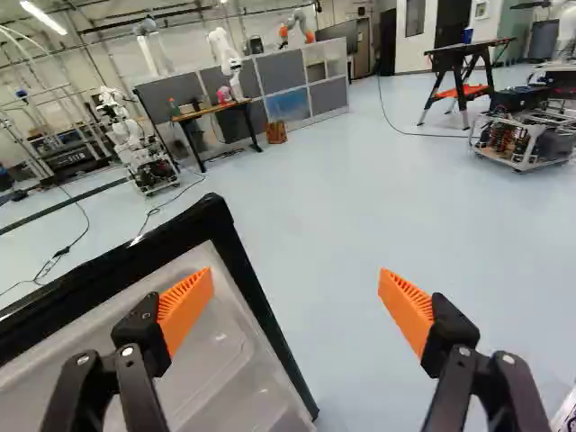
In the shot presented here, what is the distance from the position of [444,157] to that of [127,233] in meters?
3.172

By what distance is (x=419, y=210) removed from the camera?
60.08 inches

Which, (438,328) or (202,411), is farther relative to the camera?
(202,411)

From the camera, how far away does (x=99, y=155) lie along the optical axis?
4.582 meters

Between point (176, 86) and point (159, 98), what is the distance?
0.916 ft

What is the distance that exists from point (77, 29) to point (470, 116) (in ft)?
30.378

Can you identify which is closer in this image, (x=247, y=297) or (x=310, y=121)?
(x=247, y=297)

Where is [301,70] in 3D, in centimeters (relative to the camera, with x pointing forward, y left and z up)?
(352.6, -8.3, 256.0)

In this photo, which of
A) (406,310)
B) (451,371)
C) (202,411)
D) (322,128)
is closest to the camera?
(451,371)

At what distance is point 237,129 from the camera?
11.479 feet

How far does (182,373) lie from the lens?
0.768ft

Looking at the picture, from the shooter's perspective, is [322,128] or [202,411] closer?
[202,411]

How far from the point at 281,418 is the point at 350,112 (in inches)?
192.85

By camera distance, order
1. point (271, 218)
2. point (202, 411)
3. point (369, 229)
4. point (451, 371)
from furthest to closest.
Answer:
point (271, 218) → point (369, 229) → point (202, 411) → point (451, 371)

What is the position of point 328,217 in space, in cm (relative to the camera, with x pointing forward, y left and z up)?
(165.5, -24.0, 6.2)

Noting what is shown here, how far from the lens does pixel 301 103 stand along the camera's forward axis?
3749 mm

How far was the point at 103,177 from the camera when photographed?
3.959 meters

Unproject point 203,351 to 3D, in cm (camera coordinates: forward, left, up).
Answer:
(24.6, 10.7, -14.5)

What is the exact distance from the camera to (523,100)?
1.560 m

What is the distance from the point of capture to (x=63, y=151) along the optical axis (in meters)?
4.353

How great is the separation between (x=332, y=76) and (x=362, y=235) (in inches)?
142.84

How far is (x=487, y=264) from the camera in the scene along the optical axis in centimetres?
108.3

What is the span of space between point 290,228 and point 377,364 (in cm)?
103.4
